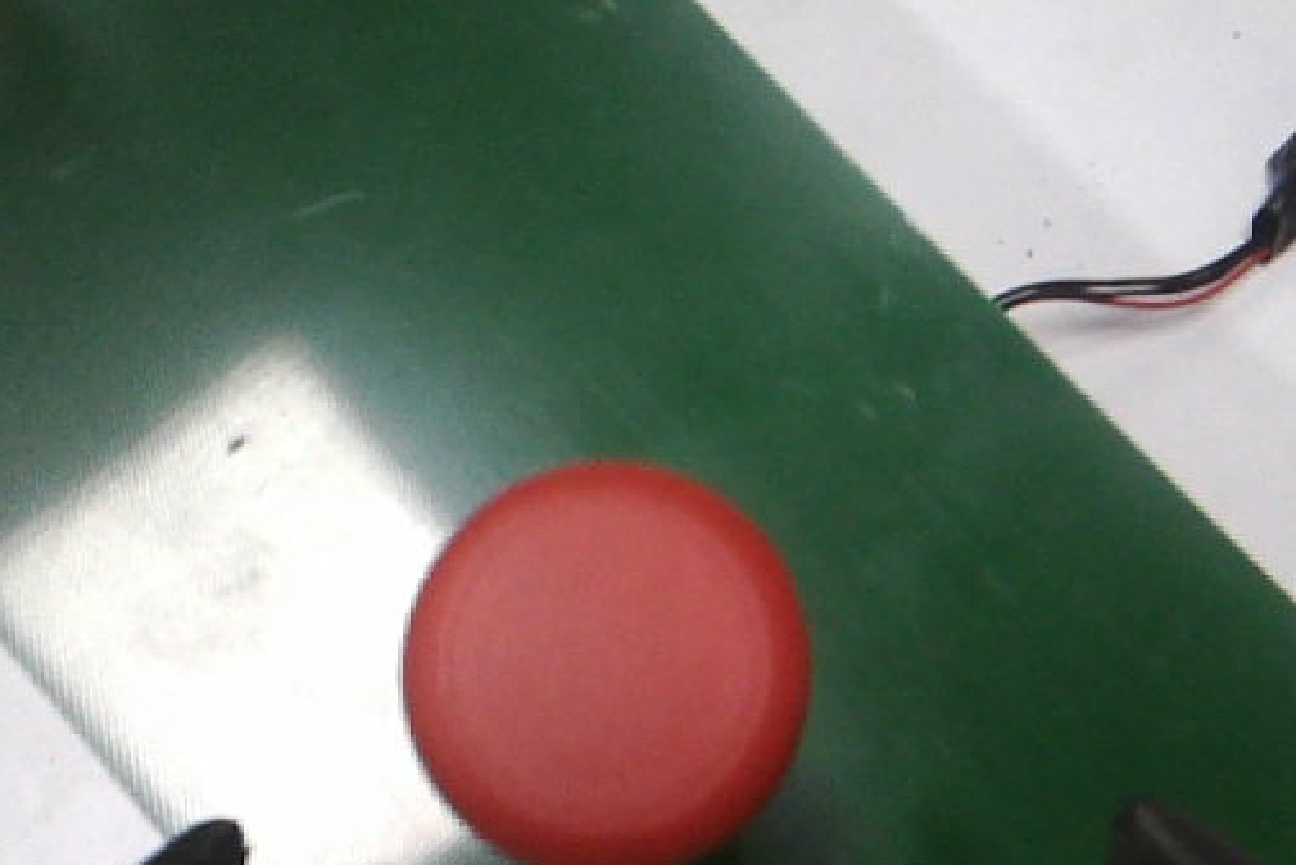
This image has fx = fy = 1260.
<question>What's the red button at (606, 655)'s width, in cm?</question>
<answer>Maybe 3.1 centimeters.</answer>
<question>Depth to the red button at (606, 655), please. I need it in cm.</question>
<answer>Looks like 9.3 centimeters.</answer>
